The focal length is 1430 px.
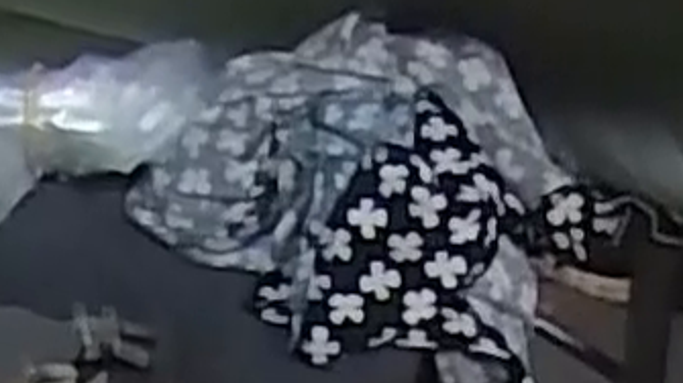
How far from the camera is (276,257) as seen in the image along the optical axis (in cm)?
67.6

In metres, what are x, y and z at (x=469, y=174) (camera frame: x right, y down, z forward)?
(0.056, -0.008, 0.640)

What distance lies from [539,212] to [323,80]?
12.4cm

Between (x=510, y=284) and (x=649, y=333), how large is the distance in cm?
42.5

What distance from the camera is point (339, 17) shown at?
29.40 inches

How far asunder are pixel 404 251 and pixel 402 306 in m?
0.02

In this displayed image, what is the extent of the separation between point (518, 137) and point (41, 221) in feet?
0.79

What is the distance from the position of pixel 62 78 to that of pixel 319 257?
198 mm

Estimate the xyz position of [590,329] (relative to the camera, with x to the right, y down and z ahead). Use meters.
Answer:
(0.180, 0.100, 1.090)

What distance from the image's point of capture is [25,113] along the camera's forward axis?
2.420ft

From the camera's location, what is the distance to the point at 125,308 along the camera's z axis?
0.65 m

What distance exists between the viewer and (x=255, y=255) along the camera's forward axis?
68.9cm

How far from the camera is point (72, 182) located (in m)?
0.77

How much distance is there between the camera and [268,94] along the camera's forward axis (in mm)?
718

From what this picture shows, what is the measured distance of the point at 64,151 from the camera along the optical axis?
29.55 inches

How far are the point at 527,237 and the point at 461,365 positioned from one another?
0.08 meters

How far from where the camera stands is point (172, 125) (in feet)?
2.34

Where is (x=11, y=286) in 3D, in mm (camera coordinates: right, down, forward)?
(-153, 45, 659)
